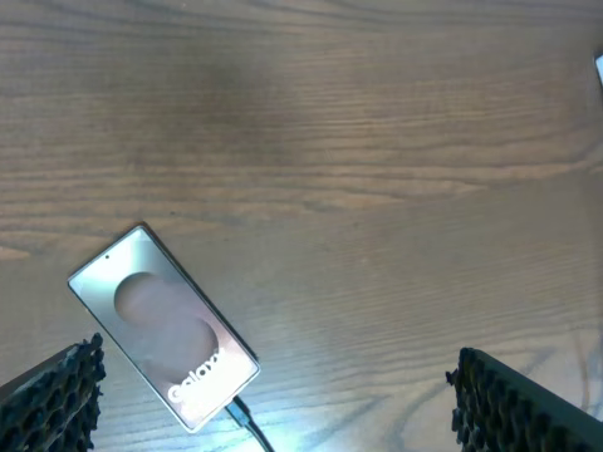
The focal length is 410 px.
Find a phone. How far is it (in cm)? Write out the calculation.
Pixel: (153, 312)
Edge pixels: (105, 251), (228, 402)
Size in pixels = √((228 − 105)² + (402 − 251)²) = 195 px
Actual size ≈ 16.4 cm
Depth = focal length × actual size ÷ size in pixels = 410 × 16.4 ÷ 195 = 34.5 cm
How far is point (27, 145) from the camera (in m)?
0.351
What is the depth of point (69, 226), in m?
0.347
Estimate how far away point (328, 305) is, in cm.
38.3
